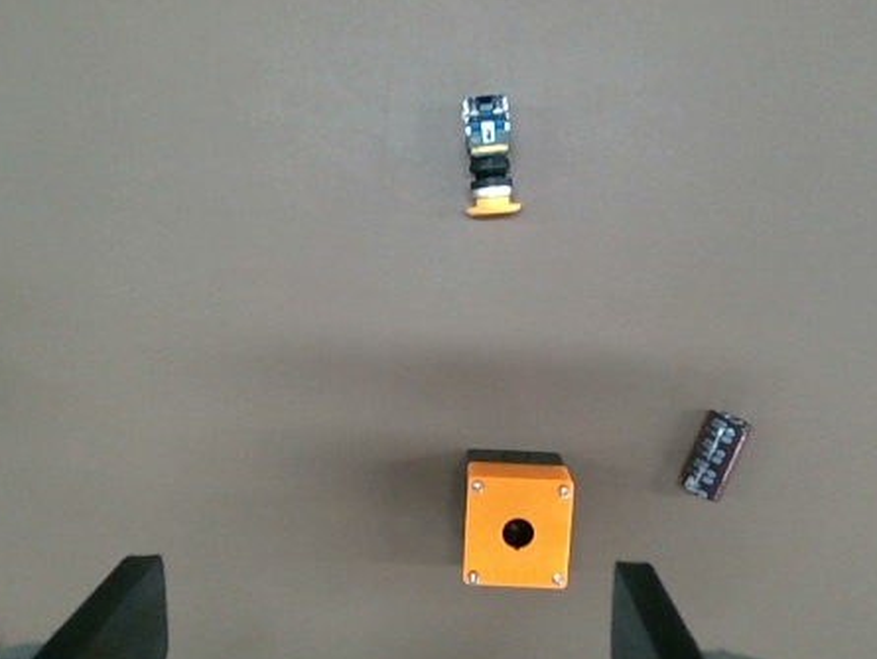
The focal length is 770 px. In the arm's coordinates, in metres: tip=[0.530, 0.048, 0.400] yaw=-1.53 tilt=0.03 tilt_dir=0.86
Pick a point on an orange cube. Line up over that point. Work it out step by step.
Orange cube: at (519, 521)
Going straight down, the gripper lands at: (439, 332)
Offset right in the image ≈ 0.055 m
Offset up in the image ≈ -0.125 m
Image right, in the arm's axes = (cos(yaw), sin(yaw)) = (cos(-1.53), sin(-1.53)) = (0.041, -0.999)
Image up, in the arm's axes = (-sin(yaw), cos(yaw)) = (0.999, 0.041)
Move = offset right × image right + offset up × image up = 0.055 × (0.041, -0.999) + (-0.125) × (0.999, 0.041) = (-0.123, -0.060) m
Target = tip + move = (0.530, 0.048) + (-0.123, -0.060) = (0.407, -0.012) m
Length of the move = √((-0.123)² + (-0.060)²) = 0.137 m
Lined up to begin with (within 0.02 m)? 0.137 ≥ 0.02, so no
